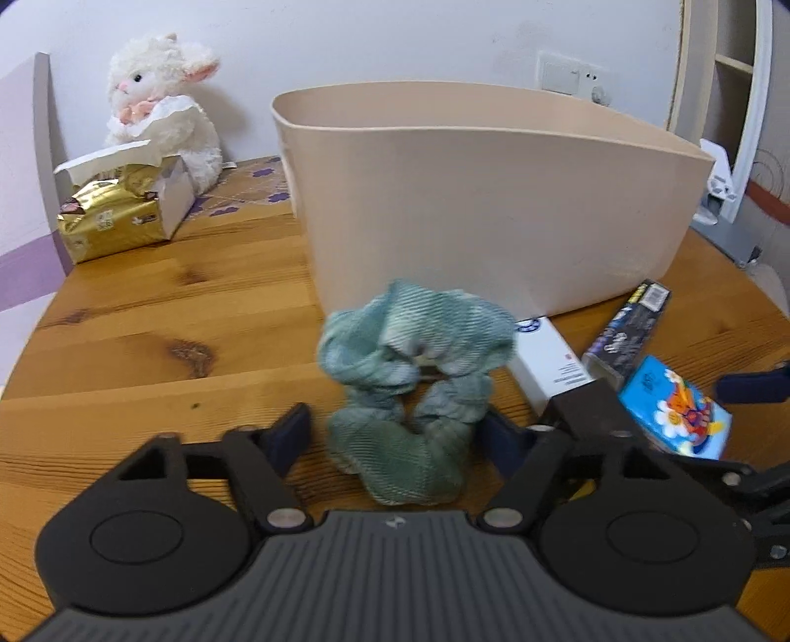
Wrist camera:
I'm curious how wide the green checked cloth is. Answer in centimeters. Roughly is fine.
about 6 cm

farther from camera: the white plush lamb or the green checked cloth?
the white plush lamb

